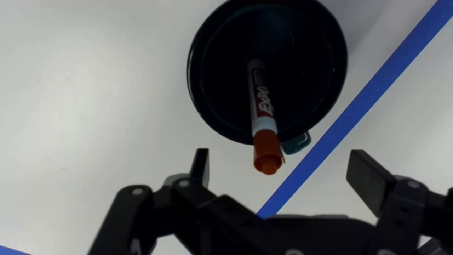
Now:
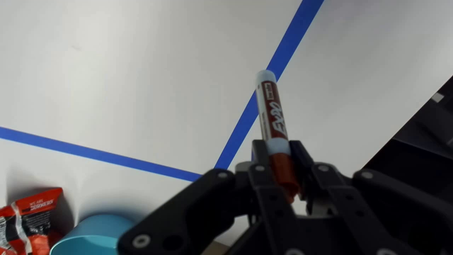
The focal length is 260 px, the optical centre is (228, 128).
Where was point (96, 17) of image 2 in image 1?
[93, 147]
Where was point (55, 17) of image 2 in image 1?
[50, 142]
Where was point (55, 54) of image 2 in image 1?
[40, 173]
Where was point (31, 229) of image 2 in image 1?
out of view
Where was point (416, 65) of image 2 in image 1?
hidden
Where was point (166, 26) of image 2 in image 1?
[164, 162]
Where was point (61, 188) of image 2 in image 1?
out of view
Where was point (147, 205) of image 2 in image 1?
out of view
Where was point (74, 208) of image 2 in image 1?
out of view
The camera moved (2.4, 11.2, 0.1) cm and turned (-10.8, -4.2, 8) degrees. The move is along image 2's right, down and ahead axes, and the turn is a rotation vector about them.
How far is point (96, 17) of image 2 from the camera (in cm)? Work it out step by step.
Same point in image 1: (93, 147)
Lens distortion: small
Corrected for the turn = (93, 147) rotated by (10.8, 4.2, -8) degrees = (117, 115)
Disparity in y = 115 - 17 = 98 px
Pixels from centre = 115 - 128 = -13 px
Depth = (focal length · move down - pixels from centre · move ahead) / disparity = (260 · 11.2 - (-13) · 0.1) / 98 = (2912 - (-1.3)) / 98 = 2913.3 / 98 = 29.7 cm
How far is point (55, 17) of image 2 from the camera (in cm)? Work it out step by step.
Same point in image 1: (50, 142)
Lens distortion: small
Corrected for the turn = (50, 142) rotated by (10.8, 4.2, -8) degrees = (77, 116)
Disparity in y = 116 - 17 = 99 px
Pixels from centre = 116 - 128 = -12 px
Depth = (focal length · move down - pixels from centre · move ahead) / disparity = (260 · 11.2 - (-12) · 0.1) / 99 = (2912 - (-1.2)) / 99 = 2913.2 / 99 = 29.4 cm
